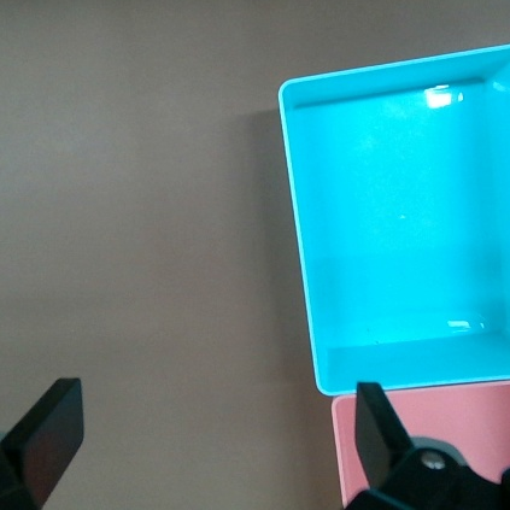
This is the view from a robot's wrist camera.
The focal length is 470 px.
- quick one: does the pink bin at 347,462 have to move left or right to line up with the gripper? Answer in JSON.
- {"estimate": "left"}
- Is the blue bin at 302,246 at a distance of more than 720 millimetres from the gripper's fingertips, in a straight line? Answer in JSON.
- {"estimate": false}
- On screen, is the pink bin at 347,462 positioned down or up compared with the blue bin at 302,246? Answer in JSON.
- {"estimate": "down"}
